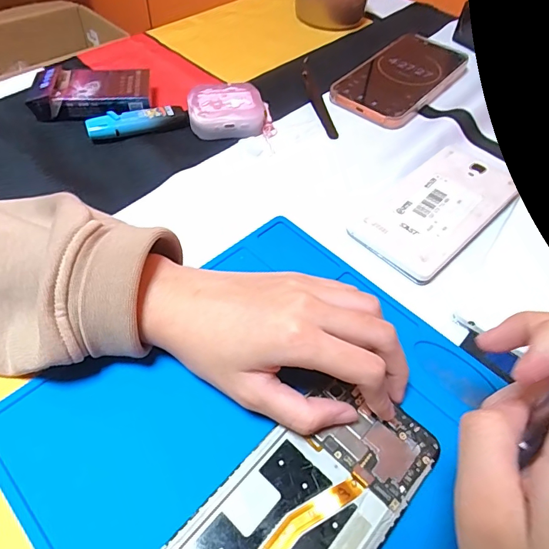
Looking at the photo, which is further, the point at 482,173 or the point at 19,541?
the point at 482,173

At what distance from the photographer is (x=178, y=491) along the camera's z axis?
0.207 metres

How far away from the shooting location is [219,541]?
0.639 ft

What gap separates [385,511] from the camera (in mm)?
205

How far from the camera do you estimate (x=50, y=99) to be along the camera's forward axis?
1.220 ft

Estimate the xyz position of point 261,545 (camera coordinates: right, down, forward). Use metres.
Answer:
(-0.006, 0.122, 0.194)

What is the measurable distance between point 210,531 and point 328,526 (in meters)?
0.054

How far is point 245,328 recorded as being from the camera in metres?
0.212

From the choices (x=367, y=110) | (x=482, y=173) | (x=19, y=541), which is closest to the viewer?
(x=19, y=541)

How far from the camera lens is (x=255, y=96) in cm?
38.2

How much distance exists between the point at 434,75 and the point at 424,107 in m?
0.047

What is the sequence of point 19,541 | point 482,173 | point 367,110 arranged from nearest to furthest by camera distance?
1. point 19,541
2. point 482,173
3. point 367,110

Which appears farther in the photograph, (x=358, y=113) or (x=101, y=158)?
(x=358, y=113)

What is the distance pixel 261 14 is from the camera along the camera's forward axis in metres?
0.531

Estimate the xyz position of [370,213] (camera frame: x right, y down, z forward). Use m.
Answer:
(0.071, -0.045, 0.320)

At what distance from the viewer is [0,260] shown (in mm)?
228

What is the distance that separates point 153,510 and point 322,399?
95mm

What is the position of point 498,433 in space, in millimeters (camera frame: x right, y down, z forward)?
(77, 55, 149)

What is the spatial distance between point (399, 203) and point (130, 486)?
25.6 centimetres

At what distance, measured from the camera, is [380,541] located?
197mm

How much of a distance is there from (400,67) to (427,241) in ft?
0.796

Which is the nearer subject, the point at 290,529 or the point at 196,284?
the point at 290,529

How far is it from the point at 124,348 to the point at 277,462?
0.325 ft
